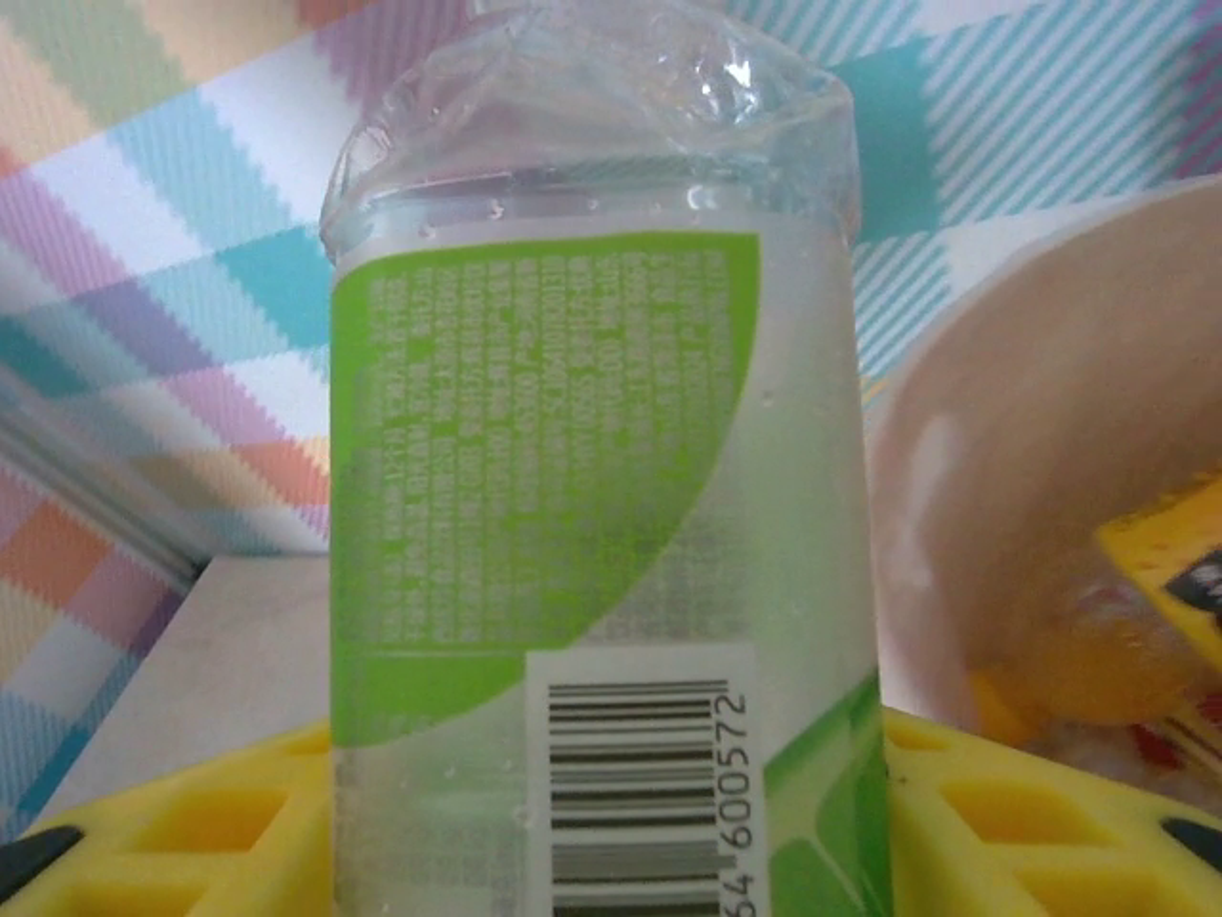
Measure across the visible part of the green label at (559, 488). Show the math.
Real size ≈ 3.2 cm
Edges: (335, 488), (701, 488)
Apparent size = 701 - 335 = 366 px
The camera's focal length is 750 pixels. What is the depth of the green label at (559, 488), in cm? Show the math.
Depth = focal length · real size / apparent size = 750 · 3.2 / 366 = 6.6 cm
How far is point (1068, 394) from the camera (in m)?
0.281
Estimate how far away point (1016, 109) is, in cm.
30.2
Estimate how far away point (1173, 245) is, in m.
0.248
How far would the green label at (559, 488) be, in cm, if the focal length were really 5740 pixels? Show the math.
Depth = focal length · real size / apparent size = 5740 · 3.2 / 366 = 50.2 cm
